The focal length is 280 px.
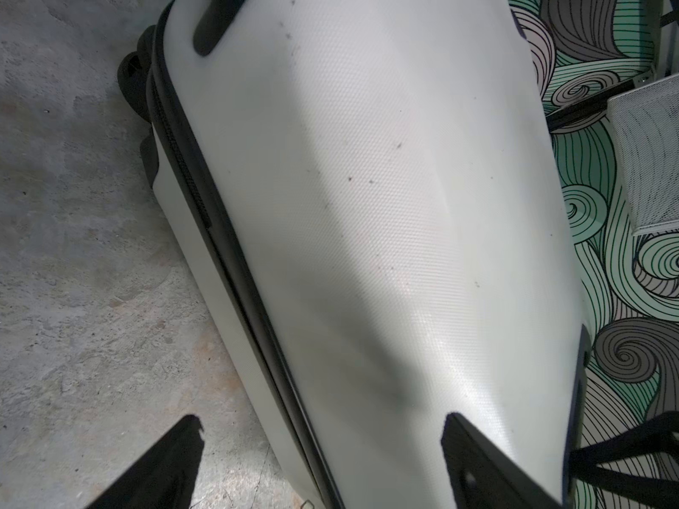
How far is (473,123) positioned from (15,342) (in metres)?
0.276

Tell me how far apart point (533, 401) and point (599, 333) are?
70.5 cm

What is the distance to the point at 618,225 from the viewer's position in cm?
65.6

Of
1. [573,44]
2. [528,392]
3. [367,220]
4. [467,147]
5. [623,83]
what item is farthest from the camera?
[623,83]

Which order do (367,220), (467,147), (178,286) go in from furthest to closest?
(178,286)
(467,147)
(367,220)

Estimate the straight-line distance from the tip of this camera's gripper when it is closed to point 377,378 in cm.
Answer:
3.2

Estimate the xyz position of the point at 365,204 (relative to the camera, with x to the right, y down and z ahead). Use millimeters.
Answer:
(8, -16, 98)

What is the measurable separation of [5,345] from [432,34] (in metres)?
0.270

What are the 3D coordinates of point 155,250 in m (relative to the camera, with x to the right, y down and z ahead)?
(-0.146, -0.003, 0.217)

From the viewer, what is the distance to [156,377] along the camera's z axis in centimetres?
20.3

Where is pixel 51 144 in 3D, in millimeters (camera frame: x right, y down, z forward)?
(-196, -70, 183)

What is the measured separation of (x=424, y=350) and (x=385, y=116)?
8.1 centimetres

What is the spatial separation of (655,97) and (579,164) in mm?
158

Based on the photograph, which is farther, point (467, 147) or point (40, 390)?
point (40, 390)

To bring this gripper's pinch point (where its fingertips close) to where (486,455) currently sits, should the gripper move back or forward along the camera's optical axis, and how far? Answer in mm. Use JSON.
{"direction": "back", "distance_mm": 22}

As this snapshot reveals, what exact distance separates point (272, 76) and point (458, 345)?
115 mm

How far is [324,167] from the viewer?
0.095m

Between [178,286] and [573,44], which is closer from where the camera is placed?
[178,286]

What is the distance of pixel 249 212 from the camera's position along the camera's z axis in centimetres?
11.5

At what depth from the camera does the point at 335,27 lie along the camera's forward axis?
91mm

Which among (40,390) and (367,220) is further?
(40,390)

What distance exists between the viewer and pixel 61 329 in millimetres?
171

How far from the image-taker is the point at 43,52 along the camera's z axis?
19.0cm

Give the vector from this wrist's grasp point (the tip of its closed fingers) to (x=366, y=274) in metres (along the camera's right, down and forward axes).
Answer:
(0.015, -0.045, 0.008)

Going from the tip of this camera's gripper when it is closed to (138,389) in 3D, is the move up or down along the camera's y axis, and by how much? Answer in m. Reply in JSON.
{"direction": "down", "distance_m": 0.039}

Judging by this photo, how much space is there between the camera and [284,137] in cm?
9.6

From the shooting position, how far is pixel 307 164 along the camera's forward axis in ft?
0.315
